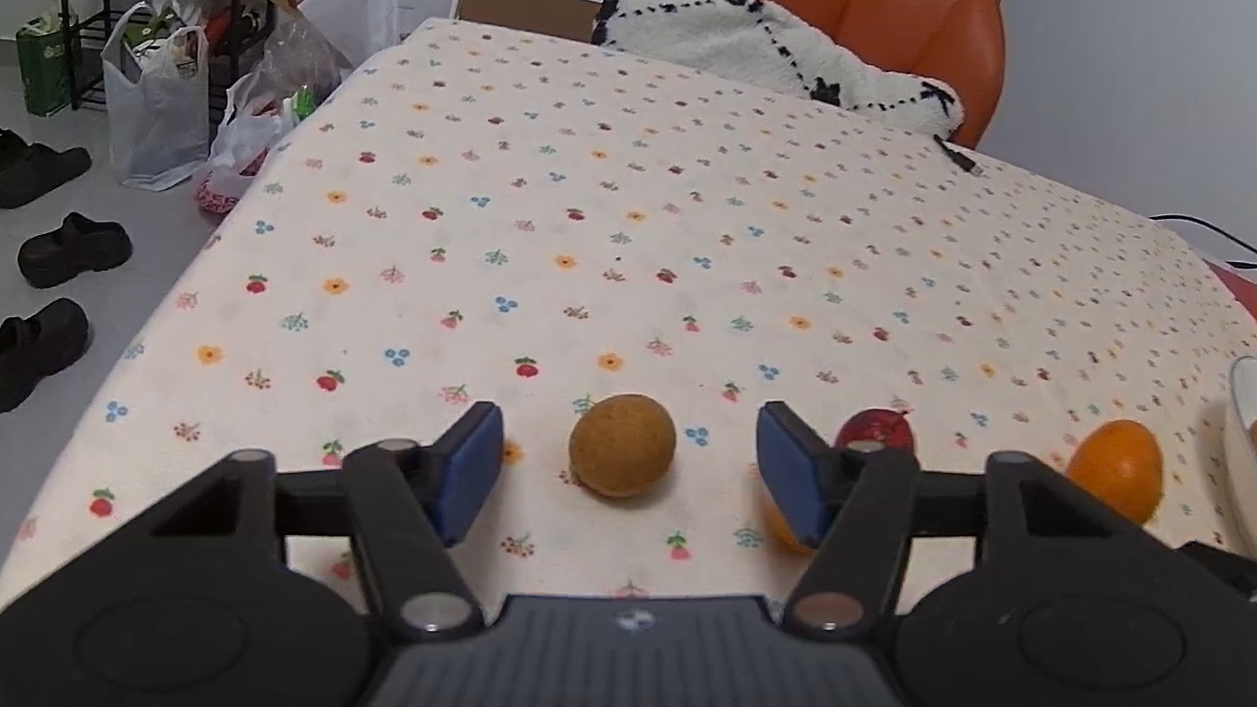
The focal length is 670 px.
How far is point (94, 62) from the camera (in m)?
1.44
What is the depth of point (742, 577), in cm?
15.5
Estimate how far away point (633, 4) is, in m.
0.79
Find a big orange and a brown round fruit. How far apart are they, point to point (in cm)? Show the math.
Big orange: pixel (1118, 468), depth ≈ 17.6 cm
Brown round fruit: pixel (623, 446), depth ≈ 15.9 cm
Difference in the image plane ≈ 16.9 cm
Depth difference = 17.6 − 15.9 = 1.7 cm
Total distance = √(difference in the image plane² + depth difference²) = √(16.9² + 1.7²) = 17.0 cm
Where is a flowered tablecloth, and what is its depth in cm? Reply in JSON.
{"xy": [641, 214], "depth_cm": 28.0}
